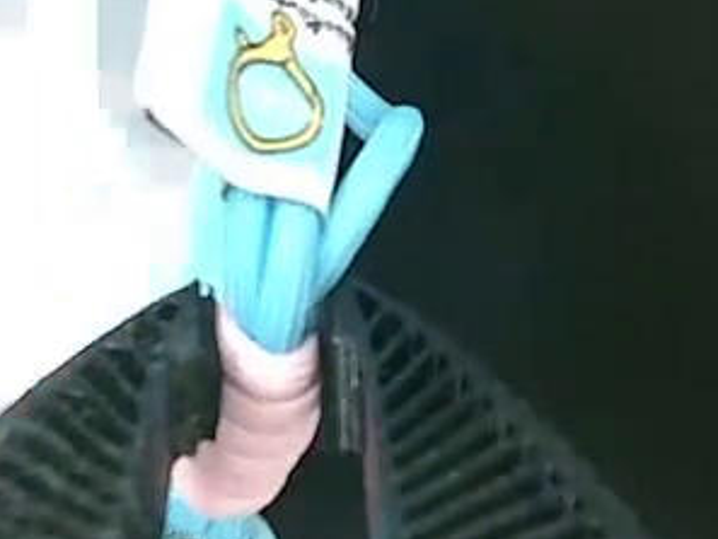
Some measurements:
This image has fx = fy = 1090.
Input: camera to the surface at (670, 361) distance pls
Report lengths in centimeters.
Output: ~26.8 centimeters
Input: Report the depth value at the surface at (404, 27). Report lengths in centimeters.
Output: ~25.4 centimeters
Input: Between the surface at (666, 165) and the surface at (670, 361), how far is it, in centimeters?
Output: ~4.8 centimeters
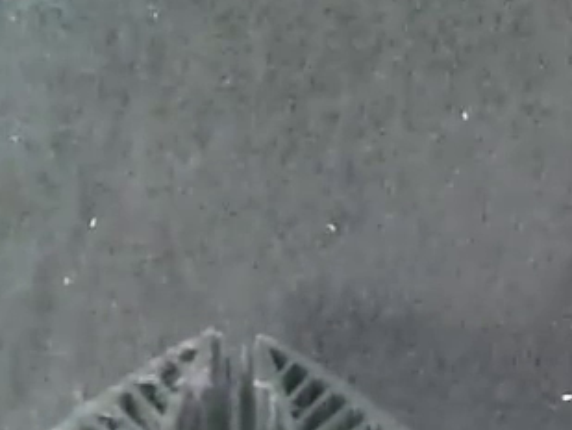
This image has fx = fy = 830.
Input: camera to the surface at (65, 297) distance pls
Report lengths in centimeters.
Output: ~16.1 centimeters
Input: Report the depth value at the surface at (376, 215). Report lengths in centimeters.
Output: ~16.1 centimeters
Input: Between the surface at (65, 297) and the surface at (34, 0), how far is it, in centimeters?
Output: ~5.9 centimeters
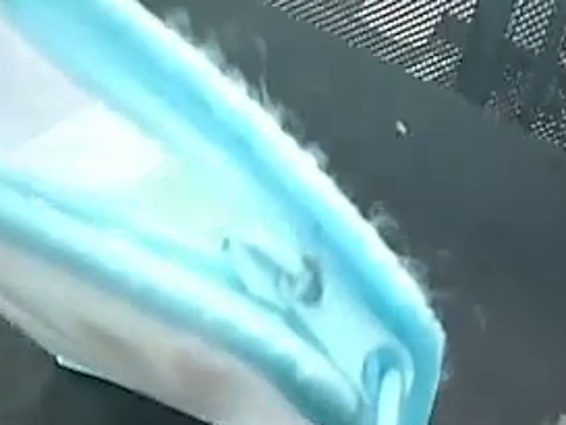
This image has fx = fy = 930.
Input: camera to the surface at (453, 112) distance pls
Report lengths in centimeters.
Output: ~45.8 centimeters
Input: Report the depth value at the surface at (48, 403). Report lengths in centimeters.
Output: ~30.0 centimeters
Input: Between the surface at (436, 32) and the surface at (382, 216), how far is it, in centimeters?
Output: ~18.6 centimeters
